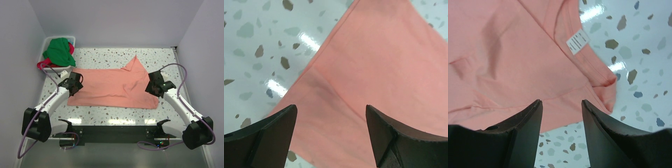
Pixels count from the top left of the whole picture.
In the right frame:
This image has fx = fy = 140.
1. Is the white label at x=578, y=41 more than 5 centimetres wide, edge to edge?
No
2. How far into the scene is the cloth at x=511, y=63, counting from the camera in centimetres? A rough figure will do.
In camera coordinates, the cloth at x=511, y=63 has a depth of 25 centimetres.
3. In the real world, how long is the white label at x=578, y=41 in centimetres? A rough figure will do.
In the real world, the longest dimension of the white label at x=578, y=41 is about 4 centimetres.
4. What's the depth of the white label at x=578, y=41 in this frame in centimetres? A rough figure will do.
In camera coordinates, the white label at x=578, y=41 has a depth of 23 centimetres.
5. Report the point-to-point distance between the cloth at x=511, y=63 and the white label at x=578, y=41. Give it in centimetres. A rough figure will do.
The direct distance between the cloth at x=511, y=63 and the white label at x=578, y=41 works out to 12 centimetres.
